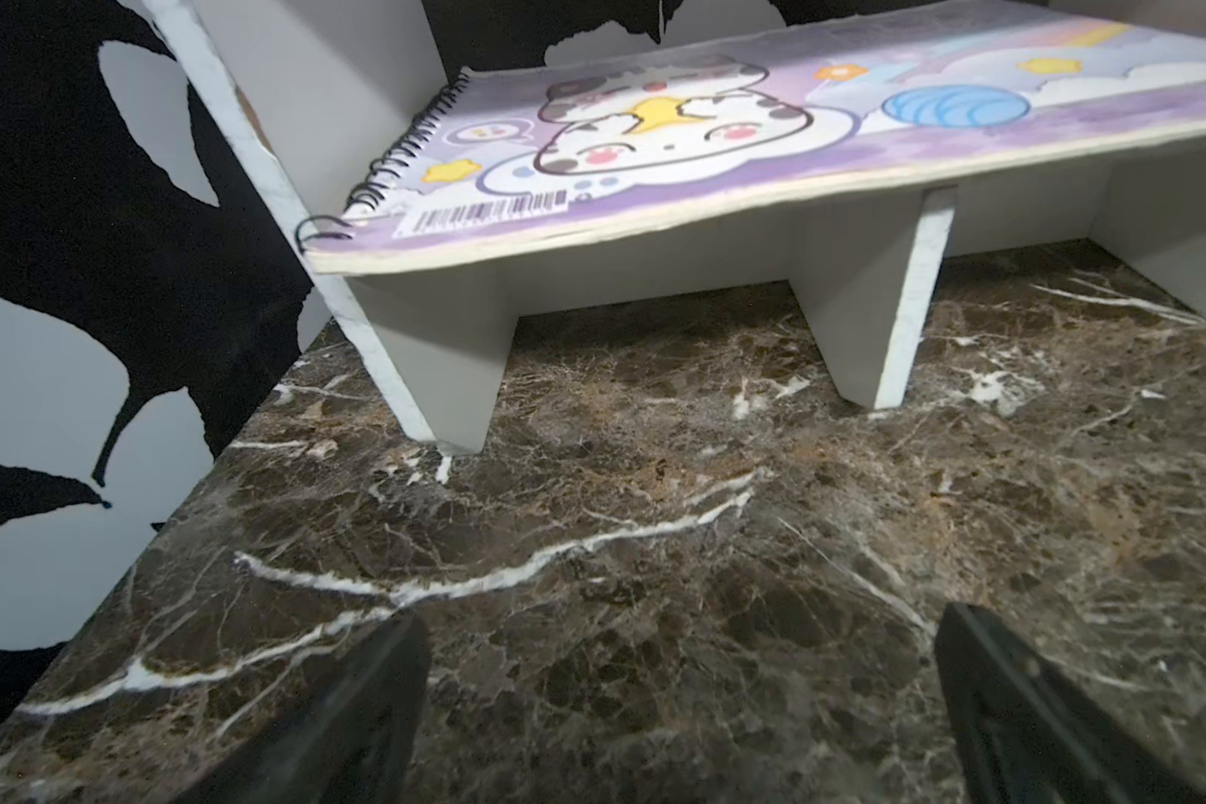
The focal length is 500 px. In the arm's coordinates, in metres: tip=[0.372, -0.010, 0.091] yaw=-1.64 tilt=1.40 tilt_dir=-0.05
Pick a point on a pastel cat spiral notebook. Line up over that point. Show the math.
Pastel cat spiral notebook: at (541, 159)
Where the gripper would land: (701, 785)
Offset right in the picture: about -0.035 m
Offset up in the picture: about 0.122 m
Picture right, in the arm's axes = (cos(yaw), sin(yaw)) = (cos(-1.64), sin(-1.64)) = (-0.069, -0.998)
Picture up, in the arm's axes = (-sin(yaw), cos(yaw)) = (0.998, -0.069)
Move = offset right * picture right + offset up * picture up = -0.035 * (-0.069, -0.998) + 0.122 * (0.998, -0.069) = (0.124, 0.027) m
Goal = tip + move = (0.372, -0.010) + (0.124, 0.027) = (0.496, 0.017) m
Distance to move = sqrt(0.124^2 + 0.027^2) = 0.127 m
Lined up already (within 0.02 m)? 0.127 >= 0.02, so no
